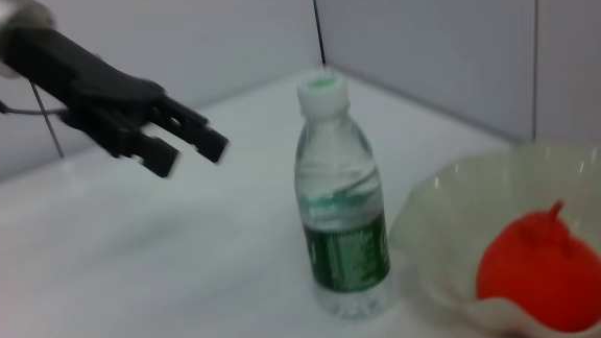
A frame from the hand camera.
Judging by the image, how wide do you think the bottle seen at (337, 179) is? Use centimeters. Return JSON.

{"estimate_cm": 5.7}

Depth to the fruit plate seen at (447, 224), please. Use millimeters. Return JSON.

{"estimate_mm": 504}

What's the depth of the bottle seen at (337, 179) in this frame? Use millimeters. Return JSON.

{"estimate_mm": 420}

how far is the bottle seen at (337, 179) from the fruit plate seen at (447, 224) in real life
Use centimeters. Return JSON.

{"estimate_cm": 13.2}

